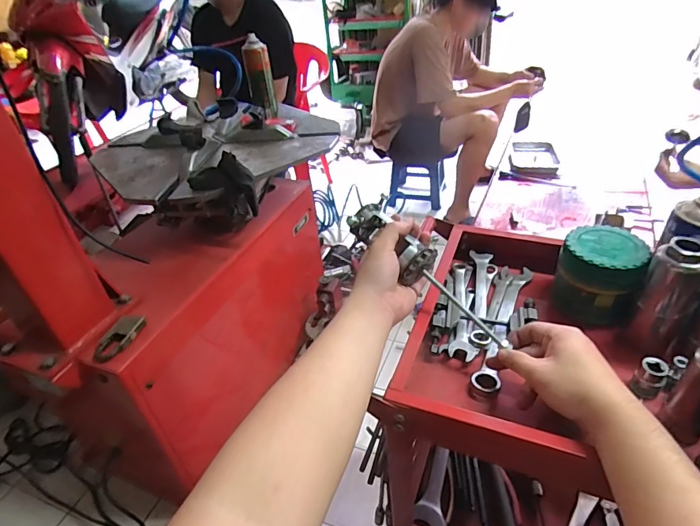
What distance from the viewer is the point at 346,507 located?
1.06 m

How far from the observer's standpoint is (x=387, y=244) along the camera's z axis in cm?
51.6

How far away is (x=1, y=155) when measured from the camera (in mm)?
672

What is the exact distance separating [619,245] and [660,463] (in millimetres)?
317

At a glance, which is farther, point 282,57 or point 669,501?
point 282,57

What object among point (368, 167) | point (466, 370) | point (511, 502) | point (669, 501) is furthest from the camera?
point (368, 167)

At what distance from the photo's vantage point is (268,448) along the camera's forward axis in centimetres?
31.7

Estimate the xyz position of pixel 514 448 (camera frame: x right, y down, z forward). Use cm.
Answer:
(27.5, 31.0, 73.5)

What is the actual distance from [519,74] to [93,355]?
194.5cm

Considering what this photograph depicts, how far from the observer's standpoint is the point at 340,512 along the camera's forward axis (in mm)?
1055

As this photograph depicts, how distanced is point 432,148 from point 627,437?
75.69 inches

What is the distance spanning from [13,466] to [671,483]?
154.1cm

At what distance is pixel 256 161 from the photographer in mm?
1052

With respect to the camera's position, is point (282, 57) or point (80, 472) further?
point (282, 57)

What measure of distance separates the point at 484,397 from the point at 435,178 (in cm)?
186.0

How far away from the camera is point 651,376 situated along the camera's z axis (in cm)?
48.1

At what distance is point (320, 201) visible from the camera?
86.69 inches

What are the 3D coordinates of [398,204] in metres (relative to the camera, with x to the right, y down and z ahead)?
(0.250, -0.302, 2.278)

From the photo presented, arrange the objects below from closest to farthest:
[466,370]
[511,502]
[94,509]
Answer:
1. [466,370]
2. [511,502]
3. [94,509]

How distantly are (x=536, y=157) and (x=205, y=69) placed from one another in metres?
1.71

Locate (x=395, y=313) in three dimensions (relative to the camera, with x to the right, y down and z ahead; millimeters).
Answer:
(52, 57, 499)

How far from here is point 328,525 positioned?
3.406 feet

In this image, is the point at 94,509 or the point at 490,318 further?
the point at 94,509
